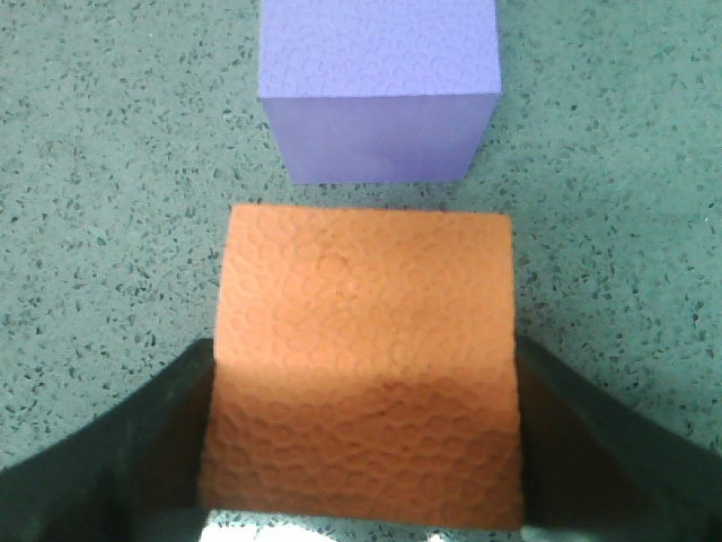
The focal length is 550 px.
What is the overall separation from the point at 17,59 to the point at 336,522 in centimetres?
20.3

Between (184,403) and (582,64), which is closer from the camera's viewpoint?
(184,403)

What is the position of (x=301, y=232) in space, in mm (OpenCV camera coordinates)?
(-12, -3, 113)

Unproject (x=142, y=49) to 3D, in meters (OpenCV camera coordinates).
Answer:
(-0.084, -0.075, 0.212)

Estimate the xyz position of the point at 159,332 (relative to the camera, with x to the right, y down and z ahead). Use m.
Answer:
(-0.067, 0.029, 0.184)

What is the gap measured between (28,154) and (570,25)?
0.205m

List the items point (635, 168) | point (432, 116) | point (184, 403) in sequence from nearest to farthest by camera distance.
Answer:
point (184, 403)
point (432, 116)
point (635, 168)

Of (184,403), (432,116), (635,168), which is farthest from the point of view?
(635,168)

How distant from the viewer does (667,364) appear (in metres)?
0.177

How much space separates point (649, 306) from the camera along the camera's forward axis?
18.2cm

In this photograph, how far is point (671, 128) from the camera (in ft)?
0.649

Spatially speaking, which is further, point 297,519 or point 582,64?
point 582,64

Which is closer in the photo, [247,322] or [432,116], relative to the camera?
[247,322]

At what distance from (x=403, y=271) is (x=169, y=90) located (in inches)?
5.56

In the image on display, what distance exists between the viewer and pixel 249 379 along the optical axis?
10.3 cm

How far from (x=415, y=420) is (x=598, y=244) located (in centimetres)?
11.7

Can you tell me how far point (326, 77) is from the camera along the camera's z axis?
0.139 m

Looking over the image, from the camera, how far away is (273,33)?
143 millimetres

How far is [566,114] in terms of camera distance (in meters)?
0.200

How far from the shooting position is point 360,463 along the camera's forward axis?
0.098 meters

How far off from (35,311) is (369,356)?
13.9 centimetres

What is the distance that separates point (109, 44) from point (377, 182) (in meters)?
0.117

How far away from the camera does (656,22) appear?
0.209m
